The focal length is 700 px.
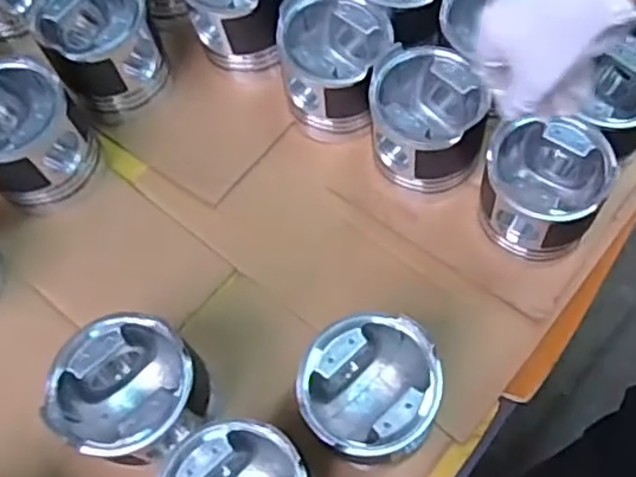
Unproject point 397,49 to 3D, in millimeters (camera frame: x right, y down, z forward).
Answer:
(67, -154, 569)

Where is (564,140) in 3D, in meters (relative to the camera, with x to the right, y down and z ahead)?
(0.197, -0.078, 0.540)

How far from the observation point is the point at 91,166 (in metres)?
0.68

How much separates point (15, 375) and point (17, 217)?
0.15 m

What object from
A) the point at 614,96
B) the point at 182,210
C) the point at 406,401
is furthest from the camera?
the point at 182,210

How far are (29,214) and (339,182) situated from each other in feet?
0.92

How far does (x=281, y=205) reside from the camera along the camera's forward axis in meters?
0.65

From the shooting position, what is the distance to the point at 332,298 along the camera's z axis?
604mm

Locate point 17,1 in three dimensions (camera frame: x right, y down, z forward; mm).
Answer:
(-283, -226, 711)

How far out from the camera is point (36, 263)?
64.9 cm

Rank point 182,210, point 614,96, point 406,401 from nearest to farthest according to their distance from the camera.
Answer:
point 406,401, point 614,96, point 182,210

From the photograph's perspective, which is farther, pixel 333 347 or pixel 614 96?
pixel 614 96

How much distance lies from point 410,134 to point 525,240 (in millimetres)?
127

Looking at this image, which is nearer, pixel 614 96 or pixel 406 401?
pixel 406 401

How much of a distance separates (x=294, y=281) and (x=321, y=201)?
0.08m

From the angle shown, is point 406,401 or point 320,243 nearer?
point 406,401

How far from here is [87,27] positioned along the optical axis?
2.236 feet

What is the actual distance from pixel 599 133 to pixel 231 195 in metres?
0.33

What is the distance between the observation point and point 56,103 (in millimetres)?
608

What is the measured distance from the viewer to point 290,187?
65.9cm

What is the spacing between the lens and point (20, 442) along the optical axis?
0.57 m

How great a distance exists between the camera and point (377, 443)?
0.46 metres

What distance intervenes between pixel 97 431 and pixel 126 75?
0.32m
